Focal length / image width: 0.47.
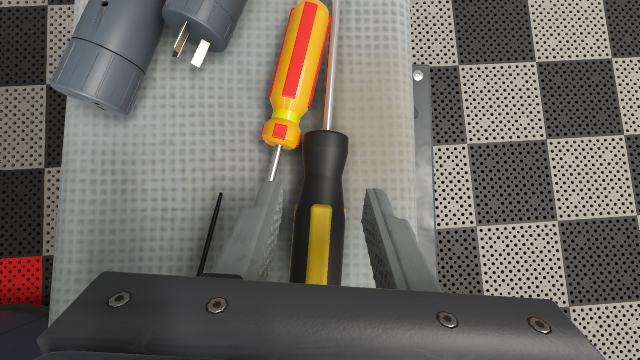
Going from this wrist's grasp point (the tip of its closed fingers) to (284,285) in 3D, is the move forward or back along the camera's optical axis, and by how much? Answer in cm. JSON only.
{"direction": "back", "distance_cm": 8.9}

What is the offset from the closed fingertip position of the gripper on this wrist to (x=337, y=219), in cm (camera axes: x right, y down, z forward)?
(0.9, 1.2, 1.9)

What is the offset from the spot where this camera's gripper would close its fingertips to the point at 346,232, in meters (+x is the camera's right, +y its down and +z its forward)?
(0.016, 0.024, 0.046)

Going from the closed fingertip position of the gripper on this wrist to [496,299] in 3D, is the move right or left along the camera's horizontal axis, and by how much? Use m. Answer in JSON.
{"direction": "right", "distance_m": 0.041}

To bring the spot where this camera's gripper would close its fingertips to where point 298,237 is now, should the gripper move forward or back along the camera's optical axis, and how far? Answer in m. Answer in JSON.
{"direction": "forward", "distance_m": 0.019}

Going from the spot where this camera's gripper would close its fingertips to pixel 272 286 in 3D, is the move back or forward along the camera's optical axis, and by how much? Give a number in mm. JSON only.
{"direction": "back", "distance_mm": 90}

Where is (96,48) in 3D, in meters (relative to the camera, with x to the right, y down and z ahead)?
(-0.126, -0.074, 0.175)

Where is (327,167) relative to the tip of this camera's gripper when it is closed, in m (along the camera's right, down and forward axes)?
(0.003, -0.019, 0.022)

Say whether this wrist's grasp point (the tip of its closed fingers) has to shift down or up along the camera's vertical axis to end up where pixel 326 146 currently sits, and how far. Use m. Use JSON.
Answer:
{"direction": "up", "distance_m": 0.031}

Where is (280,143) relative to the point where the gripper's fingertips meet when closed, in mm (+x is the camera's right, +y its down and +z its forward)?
(-26, -34, 30)

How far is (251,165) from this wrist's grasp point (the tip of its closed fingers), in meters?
0.072

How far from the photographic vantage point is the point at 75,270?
7.91 inches

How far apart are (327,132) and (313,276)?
84 millimetres

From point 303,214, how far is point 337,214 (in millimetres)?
20

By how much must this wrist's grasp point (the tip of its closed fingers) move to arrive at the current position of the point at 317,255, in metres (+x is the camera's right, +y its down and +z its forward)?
(-0.003, 0.031, 0.013)

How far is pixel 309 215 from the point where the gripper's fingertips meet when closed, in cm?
2.1

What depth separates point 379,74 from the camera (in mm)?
221

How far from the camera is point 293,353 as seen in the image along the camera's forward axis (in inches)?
2.29

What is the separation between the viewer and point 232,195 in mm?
210
